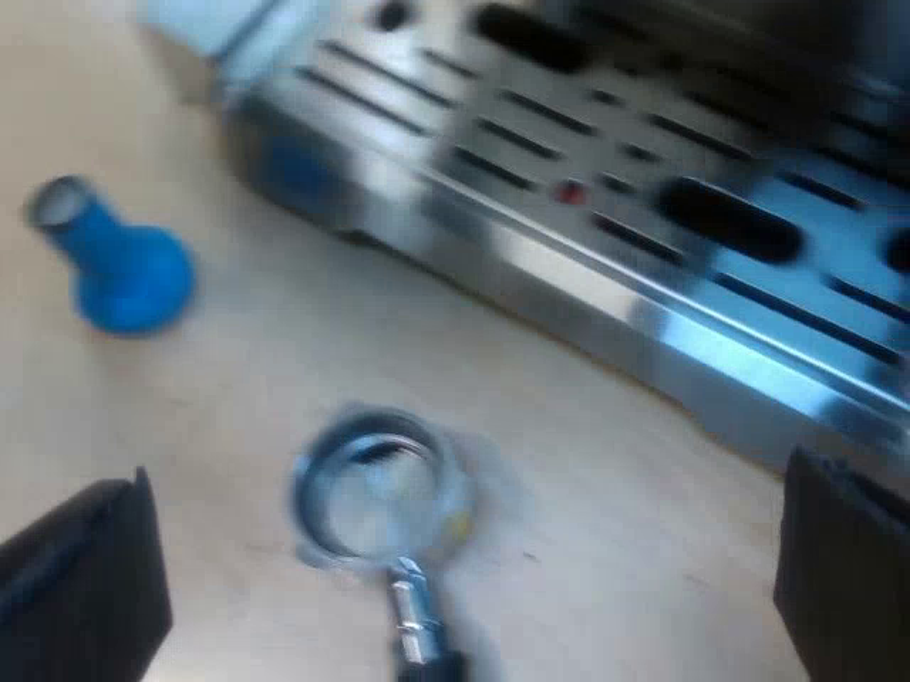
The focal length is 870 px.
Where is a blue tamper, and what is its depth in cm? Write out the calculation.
Position in the image: (122, 270)
Edge pixels: (27, 215), (184, 310)
Span in pixels = √((184 − 27)² + (310 − 215)²) = 184 px
Real span ≈ 7.5 cm
Depth = focal length × real span ÷ span in pixels = 870 × 7.5 ÷ 184 = 35.5 cm
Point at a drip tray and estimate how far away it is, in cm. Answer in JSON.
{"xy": [640, 242], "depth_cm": 30.4}
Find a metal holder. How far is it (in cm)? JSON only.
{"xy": [383, 490], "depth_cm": 33.5}
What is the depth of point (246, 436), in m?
0.35
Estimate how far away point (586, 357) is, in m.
0.35
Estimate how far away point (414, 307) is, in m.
0.37
